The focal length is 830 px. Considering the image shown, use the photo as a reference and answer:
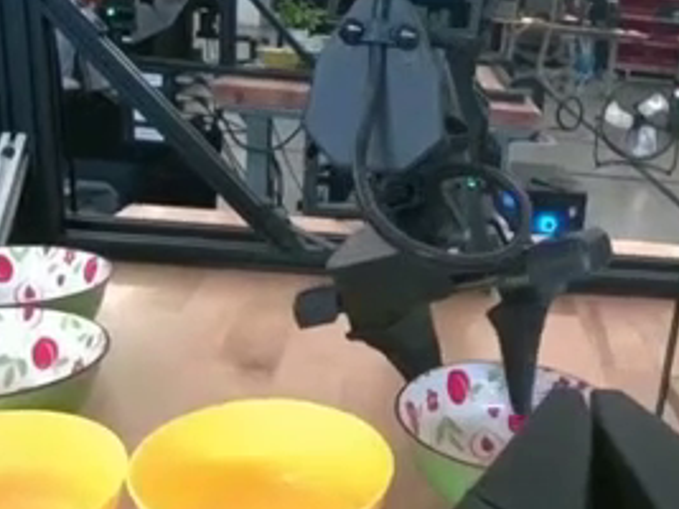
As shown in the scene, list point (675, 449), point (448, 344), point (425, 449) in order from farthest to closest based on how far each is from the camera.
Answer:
point (448, 344) → point (425, 449) → point (675, 449)

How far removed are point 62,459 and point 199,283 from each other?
372 mm

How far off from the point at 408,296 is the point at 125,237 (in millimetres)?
528

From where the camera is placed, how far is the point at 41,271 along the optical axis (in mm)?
691

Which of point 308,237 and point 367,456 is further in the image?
point 308,237

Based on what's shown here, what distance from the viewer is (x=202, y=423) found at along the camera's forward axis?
0.46m

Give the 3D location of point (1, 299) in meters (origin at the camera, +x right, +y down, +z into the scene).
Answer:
(-0.248, 0.035, 0.678)

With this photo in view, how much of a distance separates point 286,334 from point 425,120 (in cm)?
37.4

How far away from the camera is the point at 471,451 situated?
1.515 ft

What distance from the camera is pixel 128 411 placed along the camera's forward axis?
572mm

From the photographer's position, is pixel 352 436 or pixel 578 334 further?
pixel 578 334

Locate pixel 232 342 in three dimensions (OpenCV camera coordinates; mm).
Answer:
(-81, 71, 684)

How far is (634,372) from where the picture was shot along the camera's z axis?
627mm

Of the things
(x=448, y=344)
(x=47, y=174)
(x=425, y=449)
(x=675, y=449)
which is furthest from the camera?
(x=47, y=174)

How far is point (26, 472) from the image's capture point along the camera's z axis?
0.46m

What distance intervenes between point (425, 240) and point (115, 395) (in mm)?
290

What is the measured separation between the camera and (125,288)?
80.1cm

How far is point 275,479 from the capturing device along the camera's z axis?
0.47 m

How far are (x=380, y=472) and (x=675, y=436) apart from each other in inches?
13.69

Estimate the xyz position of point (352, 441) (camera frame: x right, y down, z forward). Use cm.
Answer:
(0.8, 10.2, 45.2)

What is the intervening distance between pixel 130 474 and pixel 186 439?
0.05 m

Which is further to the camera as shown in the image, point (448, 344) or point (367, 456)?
point (448, 344)

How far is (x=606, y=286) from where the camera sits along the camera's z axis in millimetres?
814
